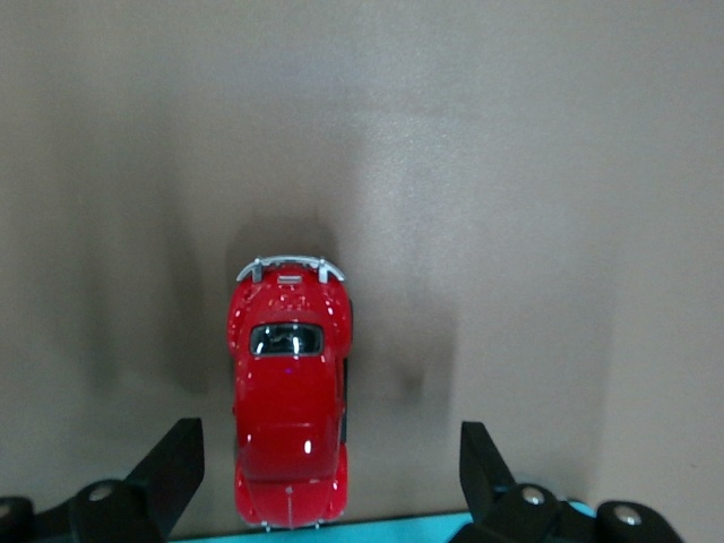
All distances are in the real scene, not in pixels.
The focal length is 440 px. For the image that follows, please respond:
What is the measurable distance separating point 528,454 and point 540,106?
153 mm

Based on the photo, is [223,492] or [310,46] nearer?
[310,46]

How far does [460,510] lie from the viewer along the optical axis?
20.6 cm

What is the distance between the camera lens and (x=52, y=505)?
0.609ft

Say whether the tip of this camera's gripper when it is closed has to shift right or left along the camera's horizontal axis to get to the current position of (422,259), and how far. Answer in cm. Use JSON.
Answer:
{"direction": "right", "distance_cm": 3.4}

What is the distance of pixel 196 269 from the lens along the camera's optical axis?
171mm

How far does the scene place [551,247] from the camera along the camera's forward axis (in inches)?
7.18

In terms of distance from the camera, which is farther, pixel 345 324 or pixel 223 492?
pixel 223 492

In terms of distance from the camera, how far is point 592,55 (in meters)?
0.167

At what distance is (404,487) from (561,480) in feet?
0.251

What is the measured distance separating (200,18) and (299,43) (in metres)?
0.035

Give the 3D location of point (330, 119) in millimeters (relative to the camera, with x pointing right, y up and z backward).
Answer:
(-13, 58, -163)

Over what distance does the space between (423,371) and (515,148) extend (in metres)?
0.099

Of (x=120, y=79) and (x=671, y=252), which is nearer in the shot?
(x=120, y=79)

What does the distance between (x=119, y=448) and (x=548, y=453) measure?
0.191 m

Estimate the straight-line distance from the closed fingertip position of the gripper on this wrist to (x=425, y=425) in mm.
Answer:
50

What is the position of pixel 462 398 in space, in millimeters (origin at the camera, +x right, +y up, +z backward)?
(43, -56, -193)

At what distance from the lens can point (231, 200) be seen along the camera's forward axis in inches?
6.55

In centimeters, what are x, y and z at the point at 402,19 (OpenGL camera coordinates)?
(1.4, 9.2, -15.8)

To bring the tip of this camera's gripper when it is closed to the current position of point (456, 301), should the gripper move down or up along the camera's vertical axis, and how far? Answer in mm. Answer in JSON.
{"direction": "up", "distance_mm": 48}

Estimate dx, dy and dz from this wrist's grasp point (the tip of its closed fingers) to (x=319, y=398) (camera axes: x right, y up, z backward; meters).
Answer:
(-0.004, 0.018, 0.018)

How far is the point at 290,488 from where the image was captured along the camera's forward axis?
0.159m

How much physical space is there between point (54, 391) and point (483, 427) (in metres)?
0.167

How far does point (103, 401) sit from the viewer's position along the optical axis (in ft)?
0.584

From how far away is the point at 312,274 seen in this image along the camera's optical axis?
163mm
